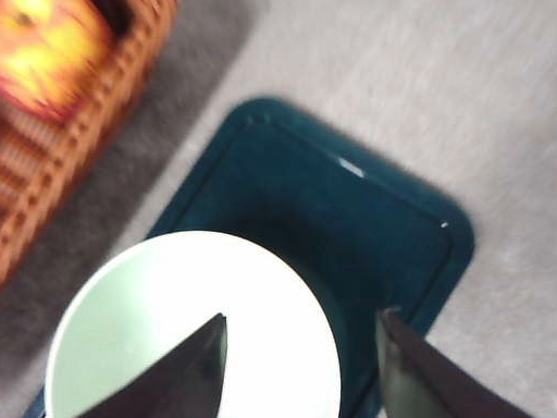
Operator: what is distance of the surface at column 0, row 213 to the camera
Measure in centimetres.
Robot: 29 cm
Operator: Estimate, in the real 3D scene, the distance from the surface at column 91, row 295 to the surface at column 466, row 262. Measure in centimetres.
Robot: 18 cm
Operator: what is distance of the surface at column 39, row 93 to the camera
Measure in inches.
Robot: 10 in
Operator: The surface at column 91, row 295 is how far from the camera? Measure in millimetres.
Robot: 222 mm
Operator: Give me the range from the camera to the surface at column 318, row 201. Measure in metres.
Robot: 0.27 m
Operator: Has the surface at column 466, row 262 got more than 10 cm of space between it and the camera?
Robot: yes
